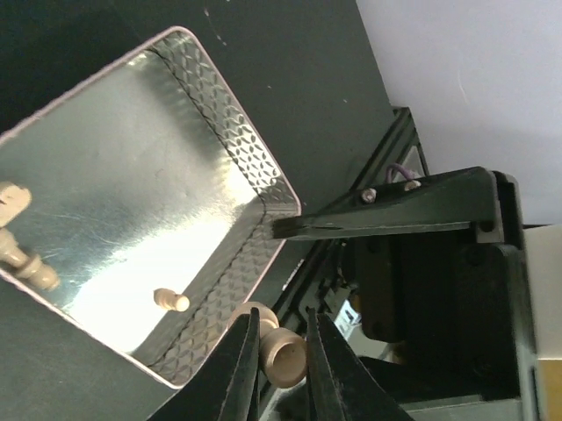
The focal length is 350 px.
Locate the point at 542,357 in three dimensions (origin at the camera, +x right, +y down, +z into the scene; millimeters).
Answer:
(100, 56, 132)

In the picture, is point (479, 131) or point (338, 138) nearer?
point (338, 138)

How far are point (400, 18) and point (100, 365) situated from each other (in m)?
0.54

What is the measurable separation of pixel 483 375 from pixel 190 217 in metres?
0.22

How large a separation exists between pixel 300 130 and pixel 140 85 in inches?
7.02

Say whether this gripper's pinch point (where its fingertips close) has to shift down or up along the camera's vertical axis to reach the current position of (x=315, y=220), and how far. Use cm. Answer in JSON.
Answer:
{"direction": "up", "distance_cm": 3.1}

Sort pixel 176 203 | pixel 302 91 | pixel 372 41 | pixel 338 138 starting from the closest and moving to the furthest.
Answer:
pixel 176 203 < pixel 302 91 < pixel 338 138 < pixel 372 41

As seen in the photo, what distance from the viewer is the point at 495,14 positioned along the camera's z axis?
430mm

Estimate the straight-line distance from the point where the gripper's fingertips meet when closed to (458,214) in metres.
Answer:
0.07

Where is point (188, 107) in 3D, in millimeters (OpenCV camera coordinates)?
(-73, -83, 268)

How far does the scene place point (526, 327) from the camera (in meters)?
0.13

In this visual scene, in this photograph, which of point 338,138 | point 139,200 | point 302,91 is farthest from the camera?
point 338,138

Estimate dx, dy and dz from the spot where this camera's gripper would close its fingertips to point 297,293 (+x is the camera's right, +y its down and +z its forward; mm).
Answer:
(15, 52, 271)

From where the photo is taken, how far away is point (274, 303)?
34.9cm

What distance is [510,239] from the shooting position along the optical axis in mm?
134

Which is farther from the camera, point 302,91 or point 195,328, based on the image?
point 302,91

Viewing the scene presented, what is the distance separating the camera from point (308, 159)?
38.3 centimetres

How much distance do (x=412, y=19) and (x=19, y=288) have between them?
541 millimetres

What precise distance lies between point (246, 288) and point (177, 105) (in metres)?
0.15

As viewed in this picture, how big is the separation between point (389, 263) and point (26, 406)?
0.717ft

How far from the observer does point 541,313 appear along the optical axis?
5.24 inches

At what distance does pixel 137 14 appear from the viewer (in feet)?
0.79

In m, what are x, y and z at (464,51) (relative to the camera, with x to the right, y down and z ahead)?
(0.254, -0.226, 0.476)

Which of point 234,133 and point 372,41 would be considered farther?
point 372,41

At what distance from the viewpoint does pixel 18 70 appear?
0.629 ft

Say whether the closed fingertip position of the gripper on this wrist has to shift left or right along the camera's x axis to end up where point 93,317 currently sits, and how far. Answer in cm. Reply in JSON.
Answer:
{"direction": "left", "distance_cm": 12.2}

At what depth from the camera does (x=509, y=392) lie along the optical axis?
4.59 inches
